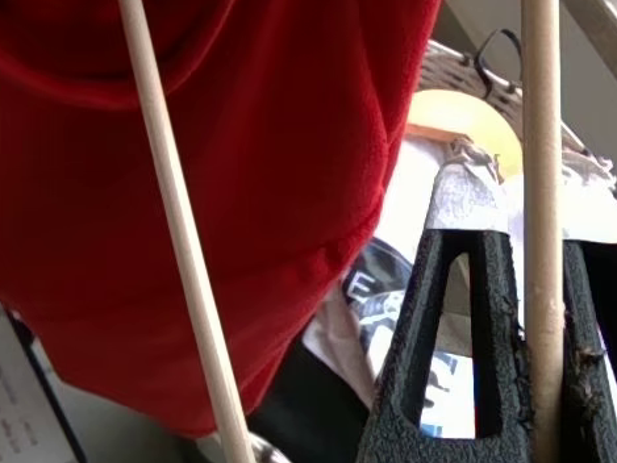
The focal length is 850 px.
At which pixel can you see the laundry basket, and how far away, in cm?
[470, 79], 66.6 cm

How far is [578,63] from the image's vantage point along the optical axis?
88.0 centimetres

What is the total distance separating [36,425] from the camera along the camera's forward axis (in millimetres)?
539

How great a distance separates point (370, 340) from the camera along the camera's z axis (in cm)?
51.1

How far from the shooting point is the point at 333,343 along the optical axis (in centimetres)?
52.4
